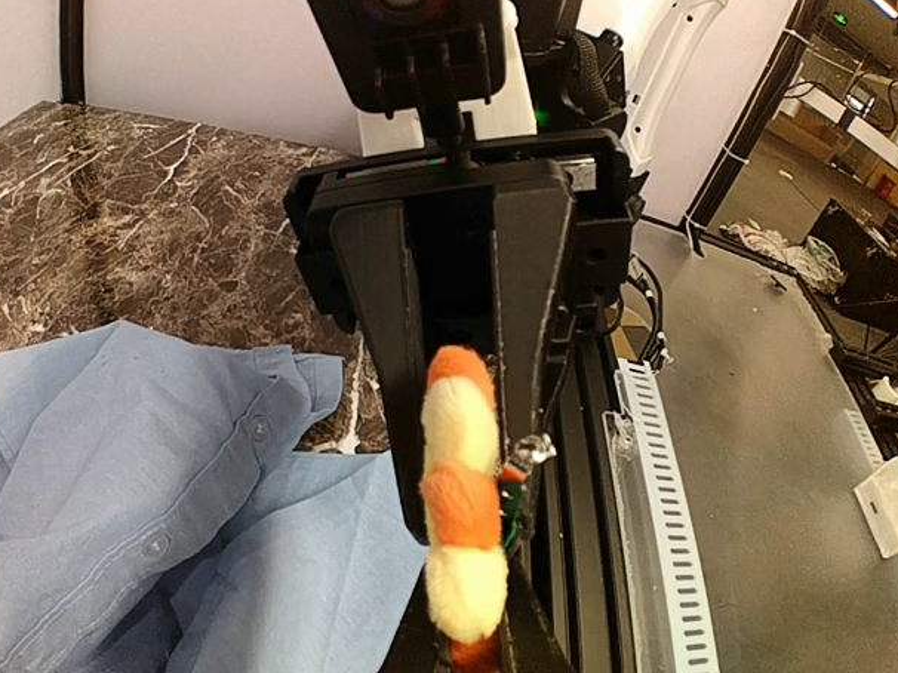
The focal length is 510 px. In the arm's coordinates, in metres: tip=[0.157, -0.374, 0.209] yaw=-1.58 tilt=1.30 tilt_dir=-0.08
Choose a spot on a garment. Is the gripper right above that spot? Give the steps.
Garment: at (162, 535)
Spot straight below the gripper: (460, 584)
Error right in the picture ≈ -0.093 m
Error up in the picture ≈ 0.035 m
Picture right, in the arm's axes = (cos(yaw), sin(yaw)) = (cos(-1.58), sin(-1.58)) = (-0.009, -1.000)
Picture up, in the arm's axes = (-sin(yaw), cos(yaw)) = (1.000, -0.009)
Move = error right × picture right + error up × picture up = -0.093 × (-0.009, -1.000) + 0.035 × (1.000, -0.009) = (0.036, 0.093) m
Target = tip + move = (0.157, -0.374) + (0.036, 0.093) = (0.193, -0.281) m
Length of the move = √(0.036² + 0.093²) = 0.100 m
Lined up (within 0.02 m)? 0.100 ≥ 0.02, so no
